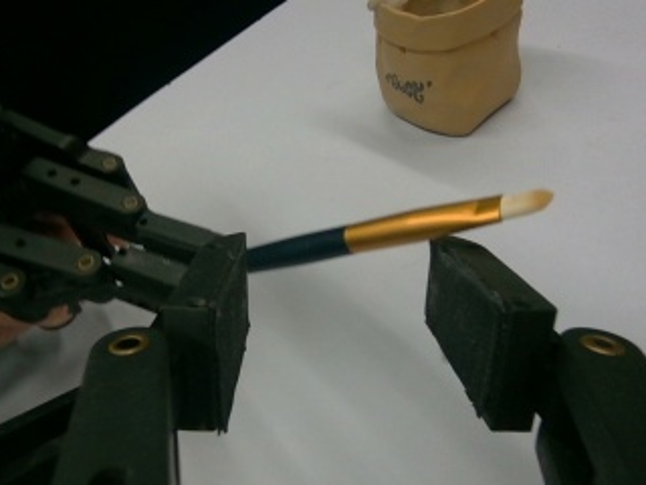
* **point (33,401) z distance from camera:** 0.244 m
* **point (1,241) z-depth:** 0.137 m
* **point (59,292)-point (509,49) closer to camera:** point (59,292)
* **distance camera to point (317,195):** 0.275 m
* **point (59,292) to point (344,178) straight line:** 0.180 m
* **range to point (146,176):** 0.356 m
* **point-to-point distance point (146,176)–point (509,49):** 0.277 m
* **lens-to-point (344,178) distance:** 0.276 m
